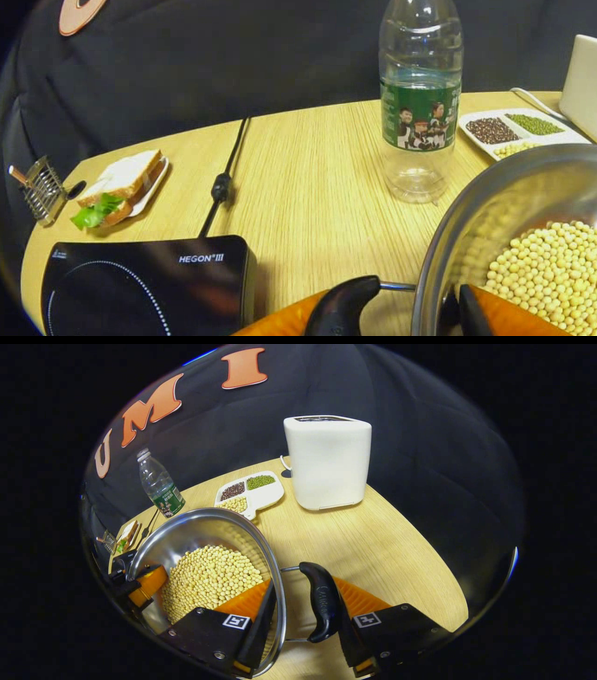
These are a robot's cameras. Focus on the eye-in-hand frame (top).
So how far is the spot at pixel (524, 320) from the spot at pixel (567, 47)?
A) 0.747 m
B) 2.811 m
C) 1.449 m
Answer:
A)
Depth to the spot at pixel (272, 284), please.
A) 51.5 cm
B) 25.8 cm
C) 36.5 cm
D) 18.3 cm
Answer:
D)
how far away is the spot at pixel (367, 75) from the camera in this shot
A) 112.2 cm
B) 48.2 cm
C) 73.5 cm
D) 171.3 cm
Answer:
B)
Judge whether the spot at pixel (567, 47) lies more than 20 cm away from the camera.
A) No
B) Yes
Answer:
B)
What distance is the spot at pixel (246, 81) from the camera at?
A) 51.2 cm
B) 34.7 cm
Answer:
A)
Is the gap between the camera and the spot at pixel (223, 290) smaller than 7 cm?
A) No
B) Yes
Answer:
A)
